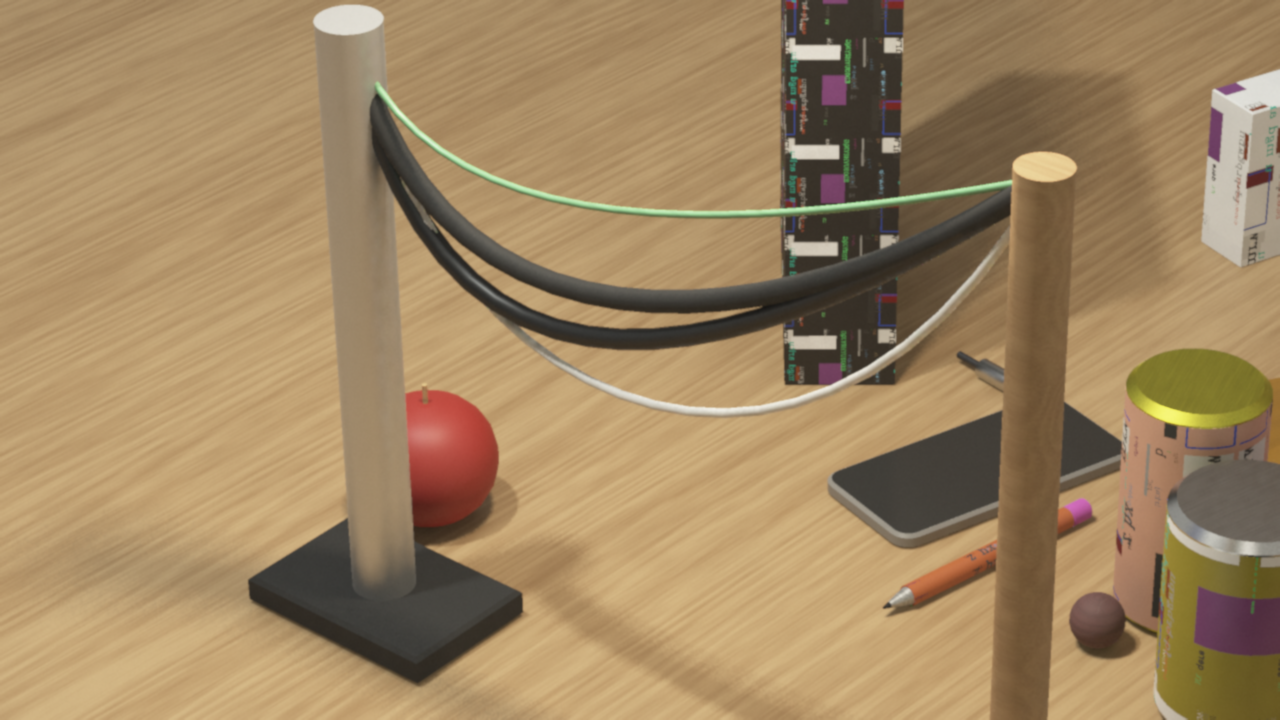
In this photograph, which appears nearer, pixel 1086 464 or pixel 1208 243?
pixel 1086 464

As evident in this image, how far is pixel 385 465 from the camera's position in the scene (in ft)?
5.332

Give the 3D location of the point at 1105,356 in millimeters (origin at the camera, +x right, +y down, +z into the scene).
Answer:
(244, -2, 1871)

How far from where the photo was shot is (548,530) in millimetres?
1738

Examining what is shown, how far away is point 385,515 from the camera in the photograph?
1639mm

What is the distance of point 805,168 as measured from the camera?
5.858 ft

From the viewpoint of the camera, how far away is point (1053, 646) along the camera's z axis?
164.8 centimetres

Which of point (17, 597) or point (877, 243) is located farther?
point (877, 243)

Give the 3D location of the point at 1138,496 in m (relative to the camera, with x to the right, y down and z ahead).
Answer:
(0.226, 0.062, 1.623)

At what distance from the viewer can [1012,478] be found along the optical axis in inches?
53.69

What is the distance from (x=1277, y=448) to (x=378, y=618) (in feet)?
1.525

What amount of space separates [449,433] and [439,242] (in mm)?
185

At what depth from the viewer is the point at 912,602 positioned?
5.489 feet

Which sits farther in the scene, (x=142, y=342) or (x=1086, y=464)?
(x=142, y=342)

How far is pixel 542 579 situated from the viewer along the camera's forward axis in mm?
1702

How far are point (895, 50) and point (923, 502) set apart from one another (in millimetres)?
222

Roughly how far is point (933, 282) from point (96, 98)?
21.32 inches
